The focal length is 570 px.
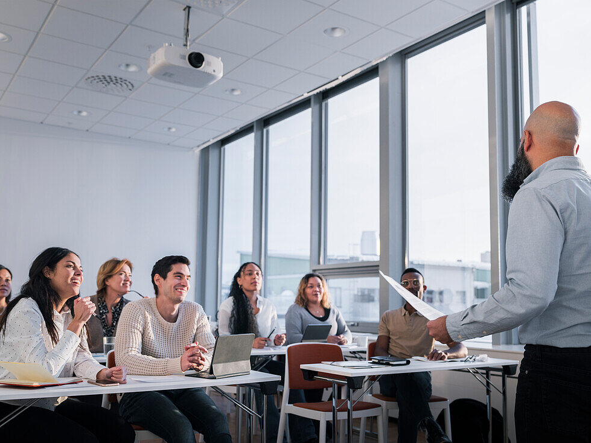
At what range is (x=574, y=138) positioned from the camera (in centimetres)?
165

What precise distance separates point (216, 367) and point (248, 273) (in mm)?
2336

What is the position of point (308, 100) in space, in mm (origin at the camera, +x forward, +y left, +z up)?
(7067, -157, 1502)

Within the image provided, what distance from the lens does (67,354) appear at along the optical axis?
2.36 meters

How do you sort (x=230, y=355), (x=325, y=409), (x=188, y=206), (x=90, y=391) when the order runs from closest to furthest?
(x=90, y=391) < (x=230, y=355) < (x=325, y=409) < (x=188, y=206)

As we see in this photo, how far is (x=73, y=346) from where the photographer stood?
7.78ft

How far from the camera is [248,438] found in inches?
112

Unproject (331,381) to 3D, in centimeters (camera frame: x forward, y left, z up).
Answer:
(305, -19, -86)

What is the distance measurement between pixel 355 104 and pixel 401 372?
12.9 ft

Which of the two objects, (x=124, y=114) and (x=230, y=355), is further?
(x=124, y=114)

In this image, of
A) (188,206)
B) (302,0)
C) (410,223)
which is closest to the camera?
(302,0)

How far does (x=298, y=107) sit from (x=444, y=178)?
263 centimetres

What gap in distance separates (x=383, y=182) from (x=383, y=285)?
39.9 inches

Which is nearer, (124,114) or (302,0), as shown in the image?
(302,0)

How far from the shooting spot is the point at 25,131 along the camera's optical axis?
7.37 meters

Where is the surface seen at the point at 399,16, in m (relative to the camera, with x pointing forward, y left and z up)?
(4.50, -0.82, 1.62)

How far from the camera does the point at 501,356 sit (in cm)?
413

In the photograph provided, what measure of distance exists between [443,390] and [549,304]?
10.9 feet

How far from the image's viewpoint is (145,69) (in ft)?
18.1

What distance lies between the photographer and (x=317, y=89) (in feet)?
20.4

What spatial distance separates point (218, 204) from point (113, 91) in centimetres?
310

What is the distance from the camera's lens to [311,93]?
6380mm

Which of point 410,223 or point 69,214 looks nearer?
point 410,223
